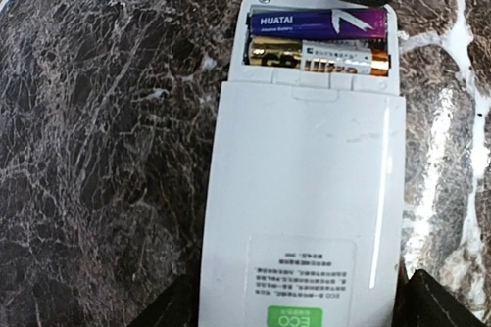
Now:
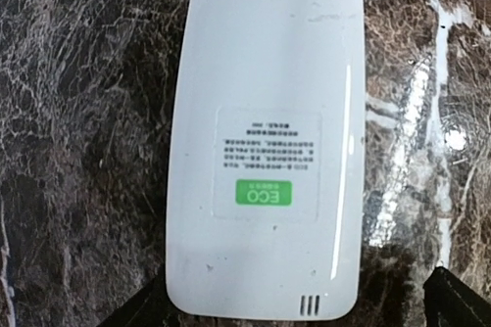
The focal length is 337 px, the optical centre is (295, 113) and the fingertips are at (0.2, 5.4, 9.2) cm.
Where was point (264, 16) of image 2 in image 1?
[297, 135]
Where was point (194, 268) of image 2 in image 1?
out of view
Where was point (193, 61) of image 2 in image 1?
[223, 185]
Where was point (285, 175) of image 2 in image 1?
[317, 303]
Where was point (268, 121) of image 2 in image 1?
[301, 252]
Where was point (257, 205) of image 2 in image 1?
out of view
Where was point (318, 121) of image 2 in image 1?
[352, 251]
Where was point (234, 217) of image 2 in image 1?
out of view
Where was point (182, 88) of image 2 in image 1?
[212, 212]
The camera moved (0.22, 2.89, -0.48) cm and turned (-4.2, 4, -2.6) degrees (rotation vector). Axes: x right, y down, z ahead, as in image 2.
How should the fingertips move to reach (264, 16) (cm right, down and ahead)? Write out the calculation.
In image 1: (297, 135)
Lens distortion: small
Corrected for the turn = (297, 135) rotated by (4.2, -4, 2.6) degrees = (273, 110)
Parallax in y = 110 - 16 = 94 px
Pixels from centre = 110 - 113 = -3 px
Depth = (focal length × move down - pixels from centre × move ahead) / parallax = (337 × 2.89 - (-3) × (-0.48)) / 94 = (973.93 - 1.44) / 94 = 972.49 / 94 = 10.3 cm
Right of the camera = (x - centre x) × depth / focal length = (264 - 295) × 10.3 / 337 = -0.9 cm
Down from the camera = (y - centre y) × depth / focal length = (16 - 113) × 10.3 / 337 = -3.0 cm
From the fingertips = (right, down, depth) - fingertips = (-0.9, -3.0, 10.3) - (0.2, 5.4, 9.2) = (-1.1, -8.4, 1.1) cm
Between the fingers? no
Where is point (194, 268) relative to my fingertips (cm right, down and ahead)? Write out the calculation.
In image 1: out of view, so can't triangulate
Estimated depth ≈ 8.2 cm
Right of the camera ≈ -2.7 cm
Down from the camera ≈ 4.2 cm
From the fingertips = (right, down, depth) - fingertips = (-2.7, 4.2, 8.2) - (0.2, 5.4, 9.2) = (-2.9, -1.2, -1.0) cm
Between the fingers? maybe
